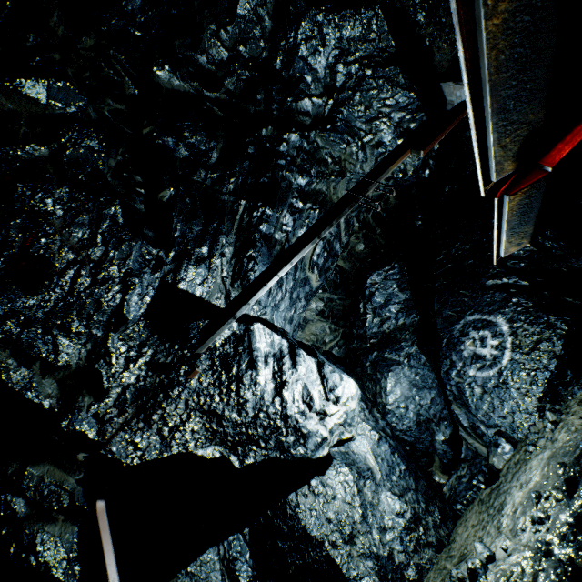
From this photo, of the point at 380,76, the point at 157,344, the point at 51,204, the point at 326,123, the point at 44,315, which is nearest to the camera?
the point at 51,204

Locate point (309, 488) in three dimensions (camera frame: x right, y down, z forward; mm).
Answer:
(423, 4487, 6602)

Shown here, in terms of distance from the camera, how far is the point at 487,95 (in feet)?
5.10

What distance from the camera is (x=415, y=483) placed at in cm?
757

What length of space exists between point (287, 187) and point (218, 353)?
11.4 ft

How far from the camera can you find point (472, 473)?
25.3 ft

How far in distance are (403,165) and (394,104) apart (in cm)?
165

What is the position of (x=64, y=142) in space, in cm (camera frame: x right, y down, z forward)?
(-143, -94, 183)

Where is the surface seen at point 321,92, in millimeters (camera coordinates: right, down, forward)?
(548, -3574, 5234)

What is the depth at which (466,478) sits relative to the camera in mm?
7645

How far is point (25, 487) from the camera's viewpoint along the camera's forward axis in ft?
6.75

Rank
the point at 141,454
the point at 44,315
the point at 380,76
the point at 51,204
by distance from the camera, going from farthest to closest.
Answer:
1. the point at 380,76
2. the point at 141,454
3. the point at 44,315
4. the point at 51,204

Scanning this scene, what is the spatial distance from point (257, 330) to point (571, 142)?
3902 mm

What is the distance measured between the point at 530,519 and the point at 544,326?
4.68 meters

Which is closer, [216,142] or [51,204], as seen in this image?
[51,204]

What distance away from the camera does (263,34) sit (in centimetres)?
449

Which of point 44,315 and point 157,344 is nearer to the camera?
point 44,315

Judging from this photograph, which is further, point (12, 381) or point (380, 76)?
point (380, 76)

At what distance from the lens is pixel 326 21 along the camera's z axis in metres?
4.35

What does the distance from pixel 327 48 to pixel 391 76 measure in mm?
1158

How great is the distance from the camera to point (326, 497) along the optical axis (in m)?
6.53

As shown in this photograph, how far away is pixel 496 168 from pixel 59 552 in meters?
4.28

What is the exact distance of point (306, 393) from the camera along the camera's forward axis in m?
5.15
